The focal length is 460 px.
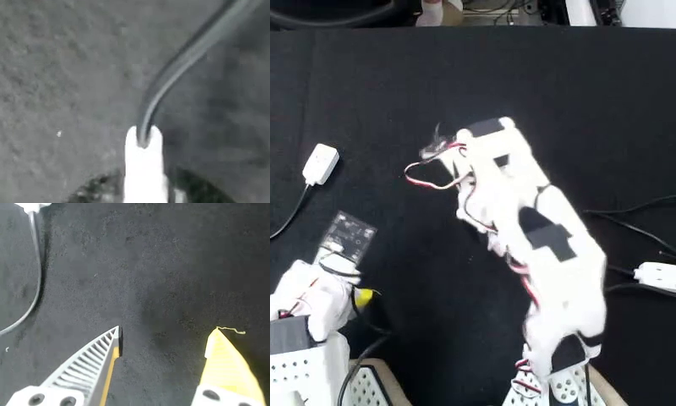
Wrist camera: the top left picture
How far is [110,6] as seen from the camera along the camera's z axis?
96mm

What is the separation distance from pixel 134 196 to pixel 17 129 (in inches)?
1.57

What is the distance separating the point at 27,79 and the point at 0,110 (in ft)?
0.056

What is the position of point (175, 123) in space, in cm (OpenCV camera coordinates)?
(1.0, 0.6, 11.6)

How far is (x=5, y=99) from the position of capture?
127mm

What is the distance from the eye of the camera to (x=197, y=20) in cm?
9.3

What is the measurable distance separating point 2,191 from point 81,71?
69mm

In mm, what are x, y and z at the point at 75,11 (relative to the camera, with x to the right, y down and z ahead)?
(-12, -19, 100)

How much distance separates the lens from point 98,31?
102 millimetres

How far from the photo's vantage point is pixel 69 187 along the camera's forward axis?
14.9 centimetres

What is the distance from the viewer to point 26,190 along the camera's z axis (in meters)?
0.156

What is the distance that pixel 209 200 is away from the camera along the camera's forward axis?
11.4cm

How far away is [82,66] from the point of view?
0.363 ft

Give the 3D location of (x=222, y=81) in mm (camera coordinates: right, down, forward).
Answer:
(20, -5, 103)

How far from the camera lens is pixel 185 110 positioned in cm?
11.2
